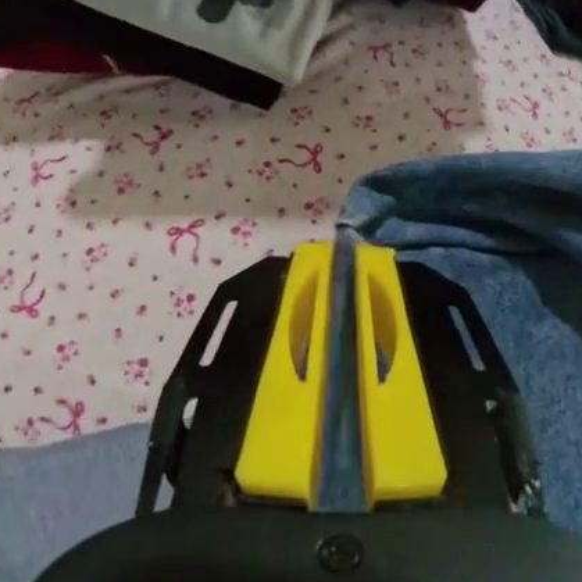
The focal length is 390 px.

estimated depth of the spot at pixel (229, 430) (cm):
7.3
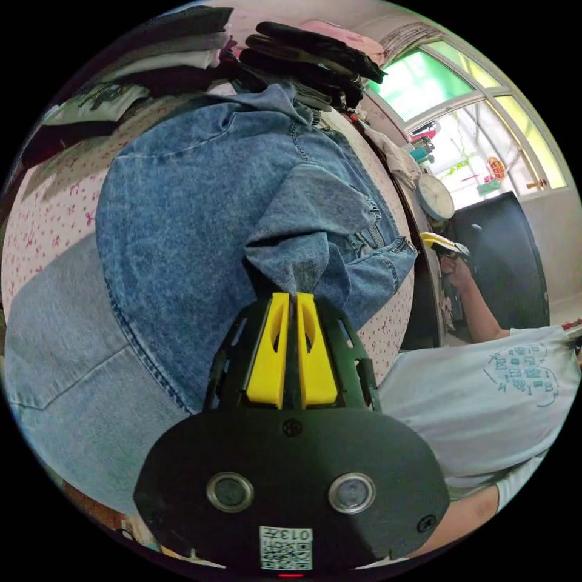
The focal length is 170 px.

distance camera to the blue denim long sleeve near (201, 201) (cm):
17.2
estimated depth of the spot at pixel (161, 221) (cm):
14.1
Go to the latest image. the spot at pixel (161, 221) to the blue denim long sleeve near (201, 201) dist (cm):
5.6
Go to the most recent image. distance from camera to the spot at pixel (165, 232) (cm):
14.2
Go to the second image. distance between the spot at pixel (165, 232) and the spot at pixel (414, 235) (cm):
81.6
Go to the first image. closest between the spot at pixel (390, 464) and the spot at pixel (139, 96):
spot at pixel (390, 464)
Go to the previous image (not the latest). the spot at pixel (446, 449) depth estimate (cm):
6.5
